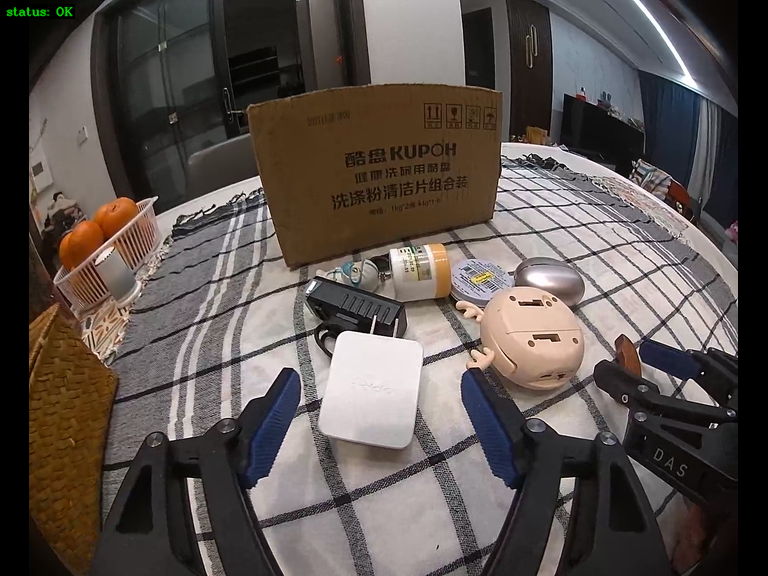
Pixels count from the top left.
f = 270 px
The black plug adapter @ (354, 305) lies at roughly 0.167 meters from the camera.
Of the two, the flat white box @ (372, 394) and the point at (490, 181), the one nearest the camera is the flat white box @ (372, 394).
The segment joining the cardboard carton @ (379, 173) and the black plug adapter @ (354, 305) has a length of 0.117 meters.
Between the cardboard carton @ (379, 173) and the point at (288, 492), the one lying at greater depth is the cardboard carton @ (379, 173).
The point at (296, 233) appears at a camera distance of 0.218 meters.
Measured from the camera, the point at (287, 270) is 0.245 meters away.
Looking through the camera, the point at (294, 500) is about 0.105 meters away.
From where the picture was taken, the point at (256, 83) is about 2.233 meters away.
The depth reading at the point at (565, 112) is 2.013 meters.
